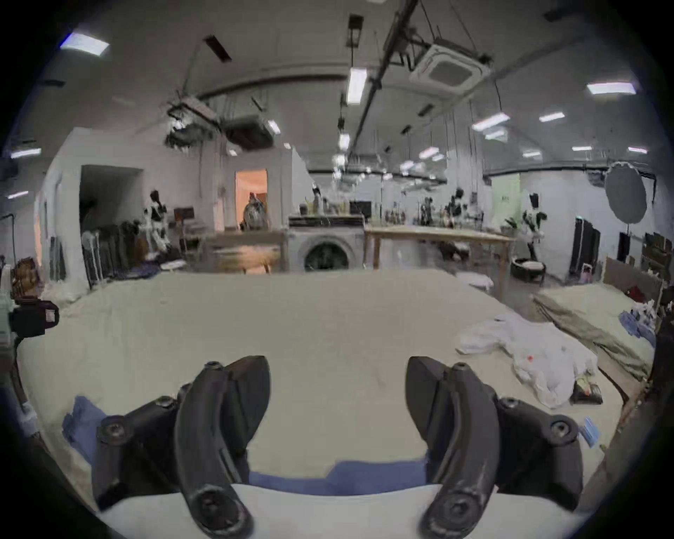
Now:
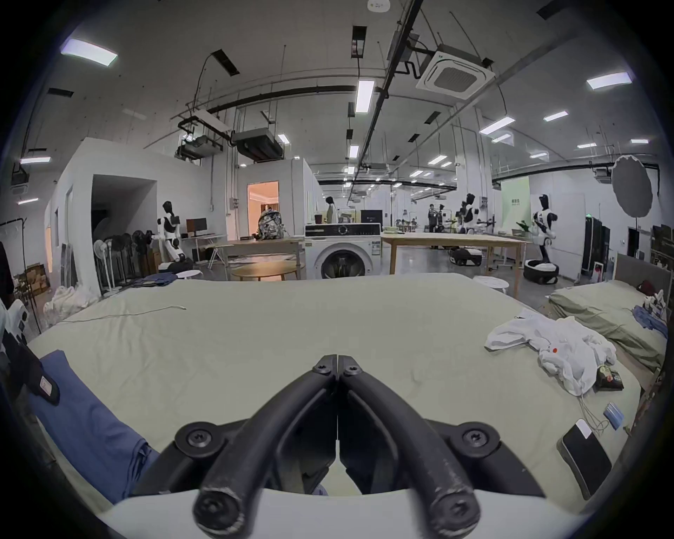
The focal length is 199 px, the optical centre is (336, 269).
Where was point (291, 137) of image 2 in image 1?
[281, 125]
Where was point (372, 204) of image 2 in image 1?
[361, 195]
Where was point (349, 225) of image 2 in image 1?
[332, 218]
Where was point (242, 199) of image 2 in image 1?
[229, 188]
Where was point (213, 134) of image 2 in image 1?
[202, 121]
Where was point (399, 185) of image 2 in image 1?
[390, 177]
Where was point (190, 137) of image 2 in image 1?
[178, 124]
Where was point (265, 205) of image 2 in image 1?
[253, 194]
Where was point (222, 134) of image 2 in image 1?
[211, 122]
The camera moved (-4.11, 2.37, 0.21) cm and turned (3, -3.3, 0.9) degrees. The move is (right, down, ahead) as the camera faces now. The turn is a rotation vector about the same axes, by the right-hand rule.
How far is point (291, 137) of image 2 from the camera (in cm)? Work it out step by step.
Match in image 1: (281, 125)
Lens distortion: too large to triangulate
Depth ≈ 761.4 cm
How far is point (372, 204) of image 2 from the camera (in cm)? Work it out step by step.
Match in image 1: (361, 195)
Lens distortion: small
With the camera's turn undone = (361, 195) rotated by (-3, 3.3, -0.9) degrees = (371, 206)
Shift in y = 206 - 204 = 2 px, too small to triangulate
Depth ≈ 794.6 cm
